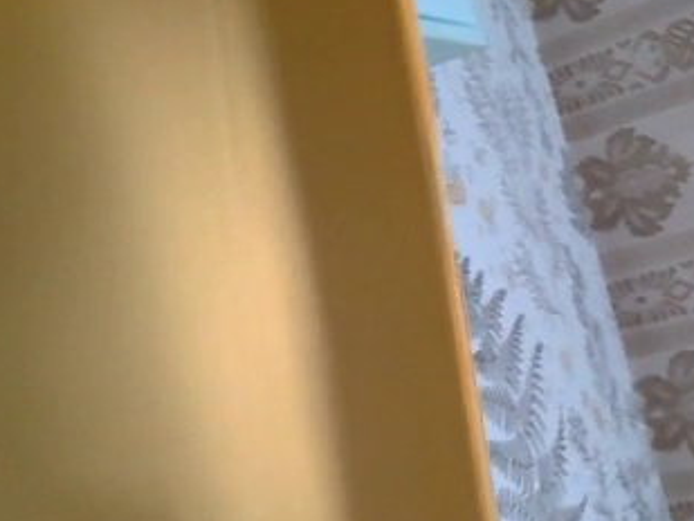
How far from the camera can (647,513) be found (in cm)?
46.2

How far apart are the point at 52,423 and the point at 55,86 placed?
0.049m

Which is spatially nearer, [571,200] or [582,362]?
[582,362]

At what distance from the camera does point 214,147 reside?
123 mm

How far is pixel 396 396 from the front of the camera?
108 mm

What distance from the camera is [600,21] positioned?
544mm

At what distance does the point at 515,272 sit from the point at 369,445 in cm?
29.9

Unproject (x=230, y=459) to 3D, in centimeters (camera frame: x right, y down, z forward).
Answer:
(-1.5, 2.6, 11.5)

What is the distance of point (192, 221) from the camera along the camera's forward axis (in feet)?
0.402

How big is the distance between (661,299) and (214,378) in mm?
461

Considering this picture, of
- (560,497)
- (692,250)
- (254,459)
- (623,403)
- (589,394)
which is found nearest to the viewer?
(254,459)

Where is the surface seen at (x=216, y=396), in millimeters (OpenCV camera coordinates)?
(-17, 18, 117)

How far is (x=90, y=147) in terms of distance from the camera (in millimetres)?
129

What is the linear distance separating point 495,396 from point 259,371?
0.793 ft

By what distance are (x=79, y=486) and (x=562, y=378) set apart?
32.4 centimetres

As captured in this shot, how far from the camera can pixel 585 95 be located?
550 millimetres

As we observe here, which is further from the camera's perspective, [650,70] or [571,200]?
[650,70]

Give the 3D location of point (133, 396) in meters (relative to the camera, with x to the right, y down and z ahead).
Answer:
(-0.029, 0.018, 0.120)

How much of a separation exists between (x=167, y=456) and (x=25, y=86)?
0.059m

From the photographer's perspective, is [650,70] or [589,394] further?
[650,70]

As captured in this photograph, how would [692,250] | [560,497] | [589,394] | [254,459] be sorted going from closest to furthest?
[254,459] < [560,497] < [589,394] < [692,250]

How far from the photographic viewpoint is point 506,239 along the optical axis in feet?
1.305

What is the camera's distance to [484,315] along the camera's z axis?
357 millimetres
